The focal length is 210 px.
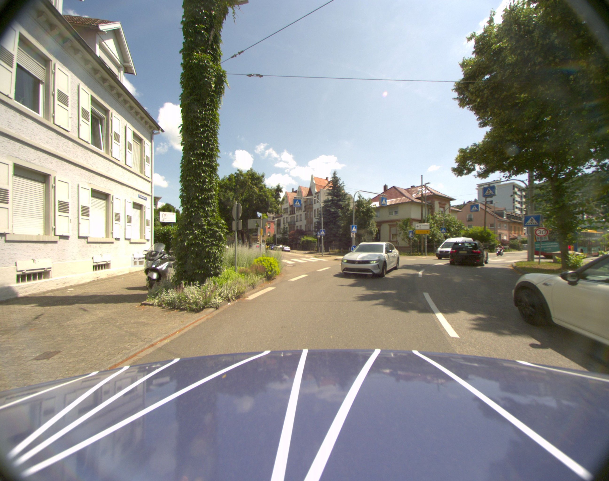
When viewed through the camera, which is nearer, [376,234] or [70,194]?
[70,194]

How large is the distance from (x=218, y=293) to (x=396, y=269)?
9.16m

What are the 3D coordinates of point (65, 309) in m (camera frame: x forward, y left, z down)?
(5.23, 5.87, 1.63)

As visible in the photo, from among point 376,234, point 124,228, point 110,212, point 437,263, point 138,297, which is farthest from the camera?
point 376,234

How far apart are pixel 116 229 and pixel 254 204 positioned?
1767 centimetres

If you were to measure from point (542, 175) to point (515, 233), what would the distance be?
61761mm

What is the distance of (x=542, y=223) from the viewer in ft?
37.4

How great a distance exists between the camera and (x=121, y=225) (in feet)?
32.7

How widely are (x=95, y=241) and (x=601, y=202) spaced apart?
18183mm

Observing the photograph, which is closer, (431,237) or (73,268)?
(73,268)

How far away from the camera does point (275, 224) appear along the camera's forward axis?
7707 centimetres

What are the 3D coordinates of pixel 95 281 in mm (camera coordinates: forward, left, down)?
(8333, 8184, 1508)

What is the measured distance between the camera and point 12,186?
5.80m

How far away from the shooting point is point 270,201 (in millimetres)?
26060

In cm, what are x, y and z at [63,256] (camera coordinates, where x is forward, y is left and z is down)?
(708, 803, 46)

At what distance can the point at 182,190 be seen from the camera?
217 inches

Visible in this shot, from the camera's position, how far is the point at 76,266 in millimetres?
7535

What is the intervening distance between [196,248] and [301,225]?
57.9 m

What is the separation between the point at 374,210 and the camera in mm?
35112

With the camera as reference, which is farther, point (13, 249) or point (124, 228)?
point (124, 228)

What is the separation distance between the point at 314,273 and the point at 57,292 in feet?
30.4

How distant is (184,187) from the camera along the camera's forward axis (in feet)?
18.1

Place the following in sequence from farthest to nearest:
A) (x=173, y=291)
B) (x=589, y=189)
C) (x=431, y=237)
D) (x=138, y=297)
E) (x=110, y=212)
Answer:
(x=431, y=237) > (x=110, y=212) > (x=589, y=189) > (x=138, y=297) > (x=173, y=291)
